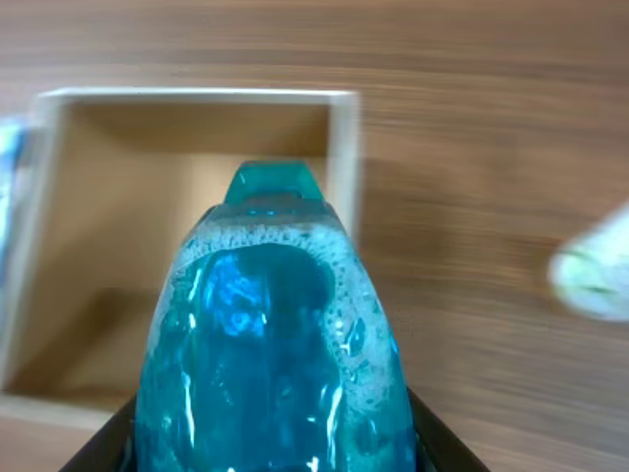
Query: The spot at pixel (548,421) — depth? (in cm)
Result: 32.9cm
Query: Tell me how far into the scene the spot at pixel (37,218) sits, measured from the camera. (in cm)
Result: 29.5cm
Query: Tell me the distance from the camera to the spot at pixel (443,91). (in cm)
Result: 38.1cm
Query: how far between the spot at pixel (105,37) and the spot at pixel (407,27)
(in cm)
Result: 25.5cm
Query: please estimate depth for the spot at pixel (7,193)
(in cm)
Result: 41.1cm
